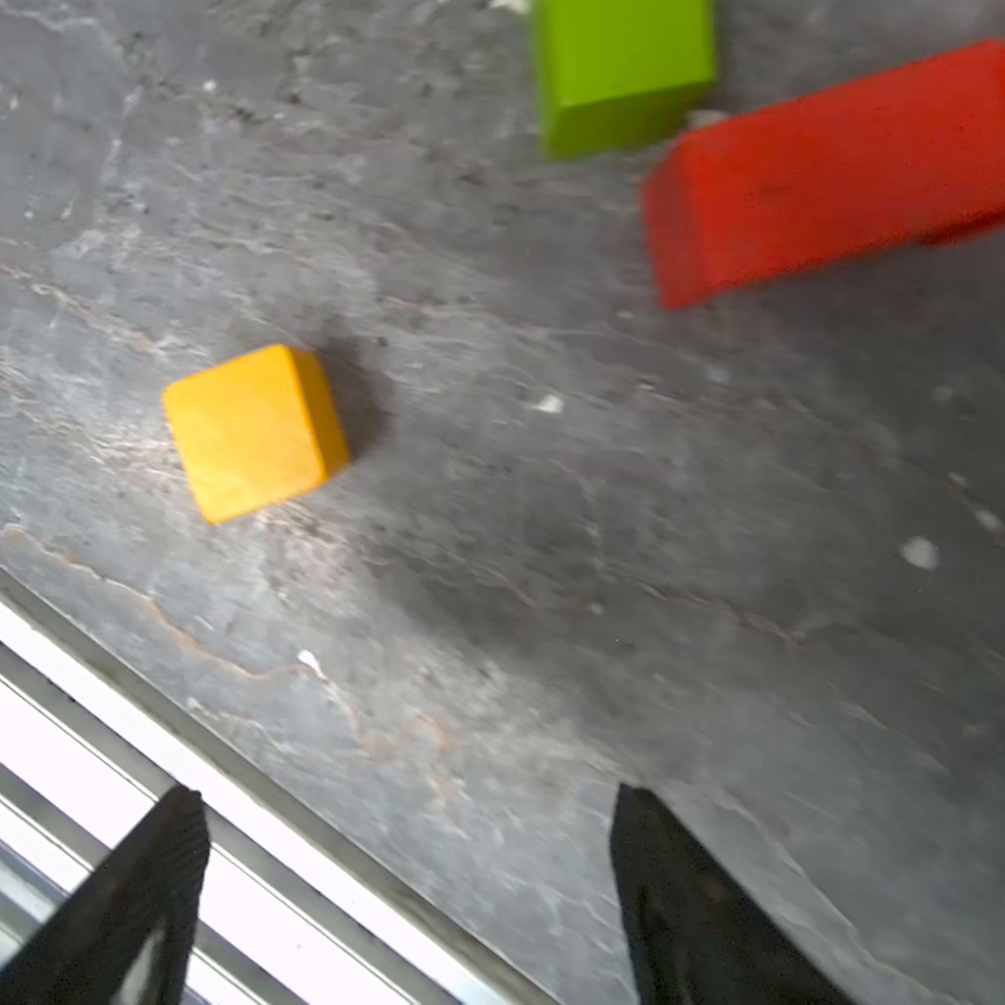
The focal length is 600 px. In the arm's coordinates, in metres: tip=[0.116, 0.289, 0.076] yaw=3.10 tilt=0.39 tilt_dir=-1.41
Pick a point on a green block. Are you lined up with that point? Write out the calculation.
Green block: pixel (624, 47)
Spot straight below the gripper: (446, 653)
Offset right in the image: about 0.035 m
Offset up in the image: about 0.126 m
Image right, in the arm's axes = (cos(yaw), sin(yaw)) = (cos(3.10), sin(3.10)) = (-0.999, 0.042)
Image up, in the arm's axes = (-sin(yaw), cos(yaw)) = (-0.042, -0.999)
Move = offset right * image right + offset up * image up = 0.035 * (-0.999, 0.042) + 0.126 * (-0.042, -0.999) = (-0.040, -0.124) m
Goal = tip + move = (0.116, 0.289) + (-0.040, -0.124) = (0.076, 0.165) m
Length of the move = sqrt((-0.040)^2 + (-0.124)^2) = 0.130 m
Lined up (within 0.02 m)? 0.130 >= 0.02, so no
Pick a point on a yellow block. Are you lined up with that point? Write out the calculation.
Yellow block: pixel (251, 414)
Spot straight below the gripper: (446, 653)
Offset right in the image: about -0.041 m
Offset up in the image: about 0.059 m
Image right, in the arm's axes = (cos(yaw), sin(yaw)) = (cos(3.10), sin(3.10)) = (-0.999, 0.042)
Image up, in the arm's axes = (-sin(yaw), cos(yaw)) = (-0.042, -0.999)
Move = offset right * image right + offset up * image up = -0.041 * (-0.999, 0.042) + 0.059 * (-0.042, -0.999) = (0.038, -0.061) m
Goal = tip + move = (0.116, 0.289) + (0.038, -0.061) = (0.154, 0.228) m
Length of the move = sqrt(0.038^2 + (-0.061)^2) = 0.072 m
Lined up (within 0.02 m)? 0.072 >= 0.02, so no
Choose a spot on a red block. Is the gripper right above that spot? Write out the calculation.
Red block: pixel (867, 166)
Spot straight below the gripper: (446, 653)
Offset right in the image: about 0.082 m
Offset up in the image: about 0.104 m
Image right, in the arm's axes = (cos(yaw), sin(yaw)) = (cos(3.10), sin(3.10)) = (-0.999, 0.042)
Image up, in the arm's axes = (-sin(yaw), cos(yaw)) = (-0.042, -0.999)
Move = offset right * image right + offset up * image up = 0.082 * (-0.999, 0.042) + 0.104 * (-0.042, -0.999) = (-0.086, -0.100) m
Goal = tip + move = (0.116, 0.289) + (-0.086, -0.100) = (0.030, 0.189) m
Length of the move = sqrt((-0.086)^2 + (-0.100)^2) = 0.132 m
Lined up (within 0.02 m)? 0.132 >= 0.02, so no
